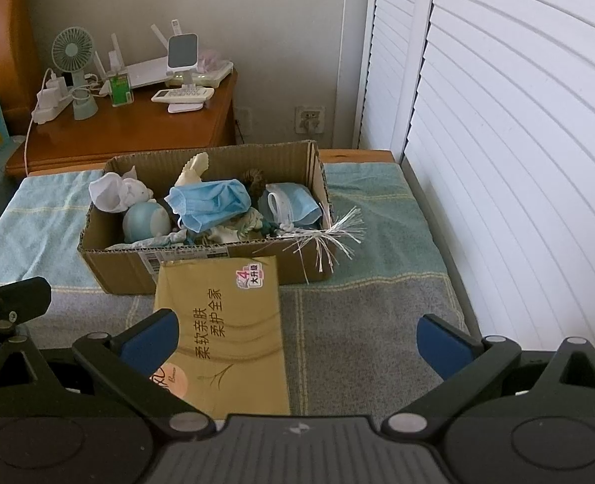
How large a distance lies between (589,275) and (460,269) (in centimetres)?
18.6

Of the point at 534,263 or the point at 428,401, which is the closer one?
the point at 428,401

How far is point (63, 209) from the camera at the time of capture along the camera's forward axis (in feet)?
1.360

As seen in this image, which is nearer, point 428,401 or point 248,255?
point 428,401

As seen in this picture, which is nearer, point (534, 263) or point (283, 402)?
point (283, 402)

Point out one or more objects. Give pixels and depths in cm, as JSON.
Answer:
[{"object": "yellow tissue pack", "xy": [233, 331], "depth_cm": 24.3}, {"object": "cardboard box", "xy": [123, 266], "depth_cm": 29.6}, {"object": "white sock", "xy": [111, 191], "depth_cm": 32.4}, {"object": "round teal plush toy", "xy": [146, 224], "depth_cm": 32.7}]

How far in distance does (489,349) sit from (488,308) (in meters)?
0.251

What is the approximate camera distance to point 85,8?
712mm

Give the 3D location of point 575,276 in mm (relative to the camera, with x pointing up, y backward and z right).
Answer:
(-24, -191, 180)

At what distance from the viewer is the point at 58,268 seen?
0.352m

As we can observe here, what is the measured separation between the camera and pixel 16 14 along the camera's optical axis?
0.555m

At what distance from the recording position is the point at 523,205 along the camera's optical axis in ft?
0.822

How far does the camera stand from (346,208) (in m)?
0.413

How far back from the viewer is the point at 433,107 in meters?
0.411

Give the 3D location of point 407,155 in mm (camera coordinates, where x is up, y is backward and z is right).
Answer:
(125, -517, 160)

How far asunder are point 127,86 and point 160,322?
2.537 feet

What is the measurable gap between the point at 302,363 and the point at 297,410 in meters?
0.040

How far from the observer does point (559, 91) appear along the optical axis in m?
0.190
